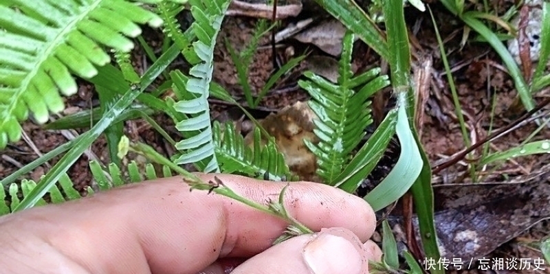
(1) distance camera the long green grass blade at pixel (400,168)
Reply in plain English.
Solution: That's 27.6 centimeters.
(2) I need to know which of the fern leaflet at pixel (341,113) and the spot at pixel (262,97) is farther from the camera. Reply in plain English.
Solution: The farther one is the spot at pixel (262,97).
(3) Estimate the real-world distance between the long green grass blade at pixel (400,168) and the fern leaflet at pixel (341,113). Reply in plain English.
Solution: About 3.0 centimeters, straight-line.
